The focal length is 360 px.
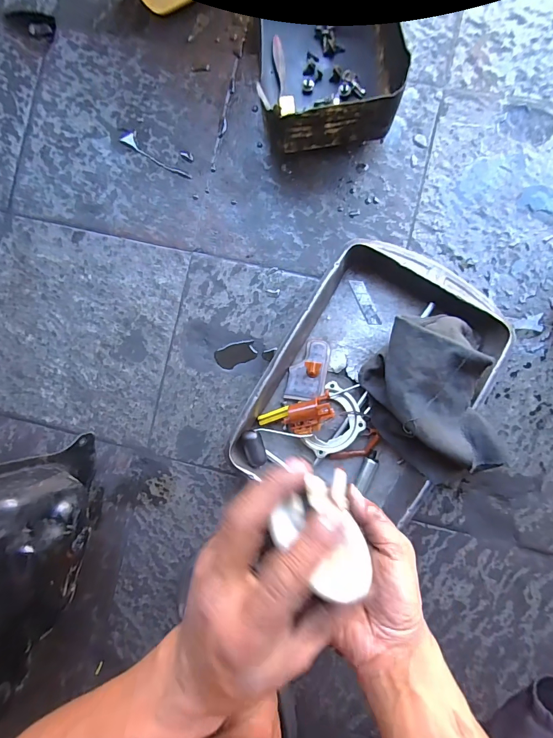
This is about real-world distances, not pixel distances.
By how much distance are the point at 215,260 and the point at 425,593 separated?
54.3 cm

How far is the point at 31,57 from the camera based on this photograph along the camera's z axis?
550 millimetres

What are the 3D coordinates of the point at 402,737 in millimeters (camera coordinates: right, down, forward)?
(85, 251, 242)

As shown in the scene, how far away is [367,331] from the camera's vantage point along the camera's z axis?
49.4 cm

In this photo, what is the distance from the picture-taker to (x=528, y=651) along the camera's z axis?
0.46 meters

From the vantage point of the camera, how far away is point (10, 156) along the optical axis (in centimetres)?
54.0

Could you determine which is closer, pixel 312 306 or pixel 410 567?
pixel 410 567

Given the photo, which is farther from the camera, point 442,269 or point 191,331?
point 191,331

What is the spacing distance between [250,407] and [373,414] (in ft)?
0.53

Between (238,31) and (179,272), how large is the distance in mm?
363

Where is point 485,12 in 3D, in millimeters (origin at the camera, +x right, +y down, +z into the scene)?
(295, -502, 502)

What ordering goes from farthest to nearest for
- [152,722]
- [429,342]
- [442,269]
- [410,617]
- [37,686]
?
1. [37,686]
2. [442,269]
3. [429,342]
4. [410,617]
5. [152,722]

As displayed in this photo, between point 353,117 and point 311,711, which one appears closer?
point 353,117

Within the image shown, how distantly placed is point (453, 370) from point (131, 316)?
433mm

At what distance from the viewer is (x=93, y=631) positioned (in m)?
0.51

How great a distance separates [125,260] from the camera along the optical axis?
52.3cm

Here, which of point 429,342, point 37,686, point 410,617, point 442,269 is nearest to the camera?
point 410,617

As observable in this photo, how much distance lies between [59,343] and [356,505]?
1.565 ft

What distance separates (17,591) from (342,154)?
65.1 cm

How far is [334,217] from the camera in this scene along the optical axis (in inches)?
19.85

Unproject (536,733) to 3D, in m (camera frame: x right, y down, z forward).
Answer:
(0.211, 0.296, 0.289)

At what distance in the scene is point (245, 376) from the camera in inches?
19.99

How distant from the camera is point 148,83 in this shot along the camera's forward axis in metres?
0.53
